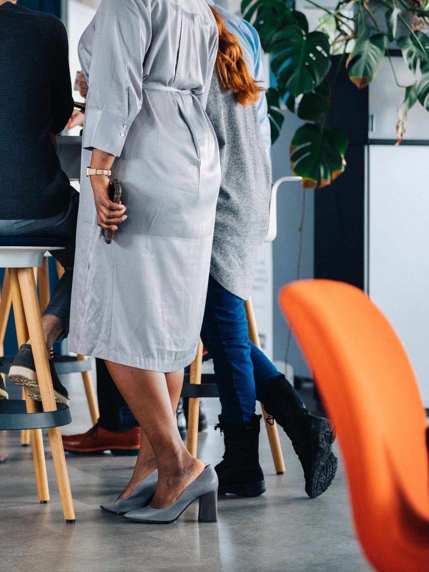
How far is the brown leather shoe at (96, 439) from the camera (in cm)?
599.6
